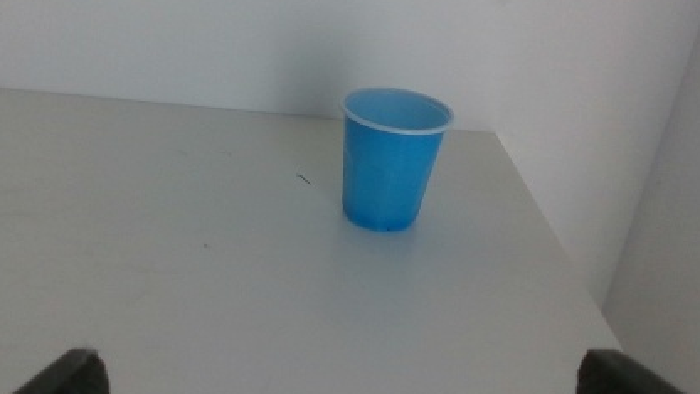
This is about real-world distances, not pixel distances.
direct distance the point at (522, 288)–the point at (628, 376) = 358 mm
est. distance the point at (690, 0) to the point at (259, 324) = 463 mm
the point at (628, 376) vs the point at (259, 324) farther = The point at (259, 324)
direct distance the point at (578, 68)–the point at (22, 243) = 463 mm
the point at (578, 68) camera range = 657 mm
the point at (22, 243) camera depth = 427 mm
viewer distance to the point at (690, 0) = 636 mm
